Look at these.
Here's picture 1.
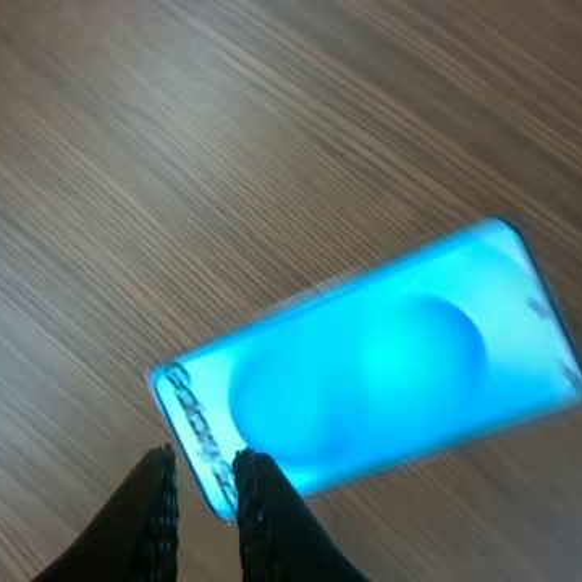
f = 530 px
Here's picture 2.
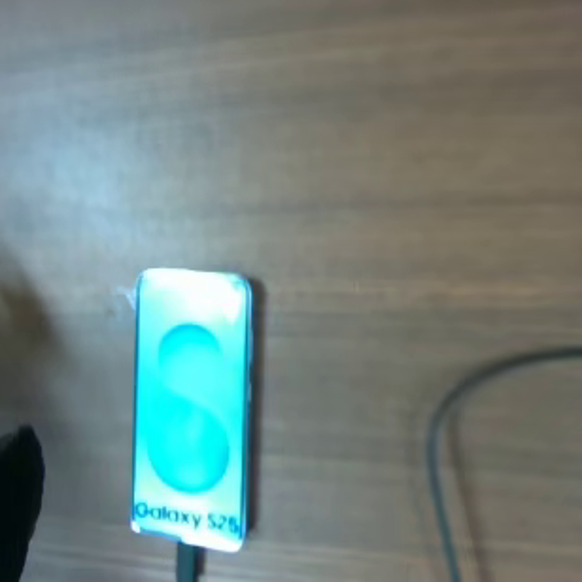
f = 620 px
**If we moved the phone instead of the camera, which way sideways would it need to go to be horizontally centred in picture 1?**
left

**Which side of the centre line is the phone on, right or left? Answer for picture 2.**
left

